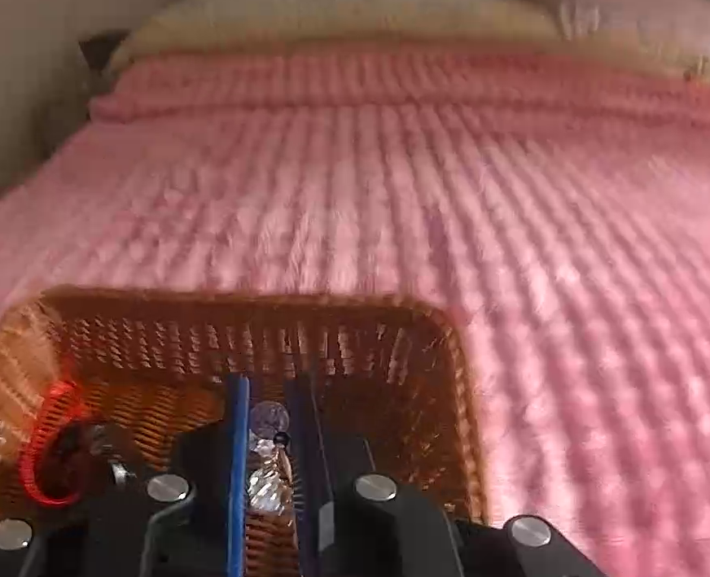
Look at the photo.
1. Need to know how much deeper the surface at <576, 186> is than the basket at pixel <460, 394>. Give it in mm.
316 millimetres, approximately.
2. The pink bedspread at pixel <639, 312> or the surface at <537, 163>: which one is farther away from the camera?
It would be the surface at <537, 163>.
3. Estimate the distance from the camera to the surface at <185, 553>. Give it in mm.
Around 67 millimetres.
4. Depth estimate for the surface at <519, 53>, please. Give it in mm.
925 millimetres from the camera.
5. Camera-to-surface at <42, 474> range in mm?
It's 212 millimetres away.
